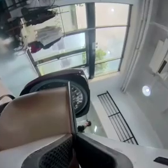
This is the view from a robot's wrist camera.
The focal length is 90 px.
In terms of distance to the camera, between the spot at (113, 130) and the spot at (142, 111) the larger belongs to the spot at (142, 111).
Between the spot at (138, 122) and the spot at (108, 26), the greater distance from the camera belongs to the spot at (138, 122).
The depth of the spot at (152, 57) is 3.50 metres.
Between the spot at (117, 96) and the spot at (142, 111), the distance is 1.76 metres.
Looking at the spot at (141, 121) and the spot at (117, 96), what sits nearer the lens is the spot at (141, 121).
